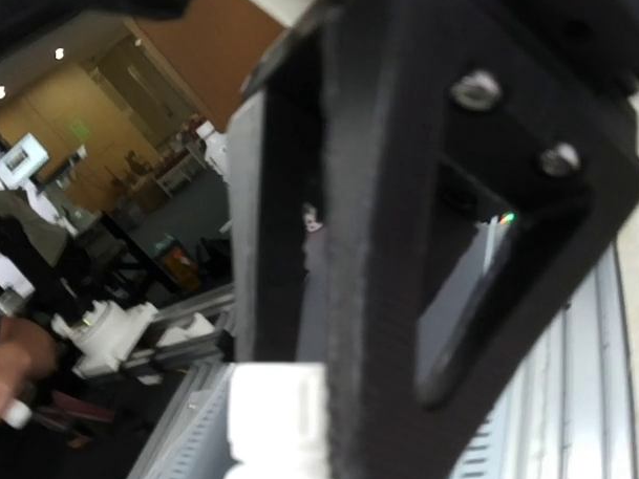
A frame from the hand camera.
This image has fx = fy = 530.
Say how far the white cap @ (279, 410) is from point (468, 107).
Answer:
5.1 centimetres
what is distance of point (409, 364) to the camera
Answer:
7.0 centimetres
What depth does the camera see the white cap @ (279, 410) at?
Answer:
7.5 centimetres
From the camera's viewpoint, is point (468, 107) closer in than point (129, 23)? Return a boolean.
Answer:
true
